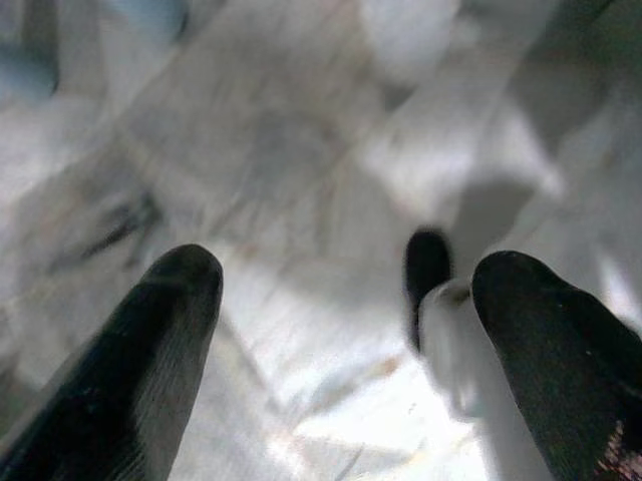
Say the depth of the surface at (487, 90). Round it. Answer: 23 inches
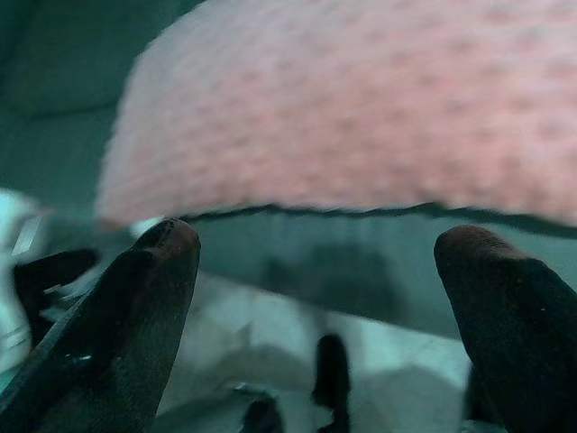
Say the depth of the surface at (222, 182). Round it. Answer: 9 inches
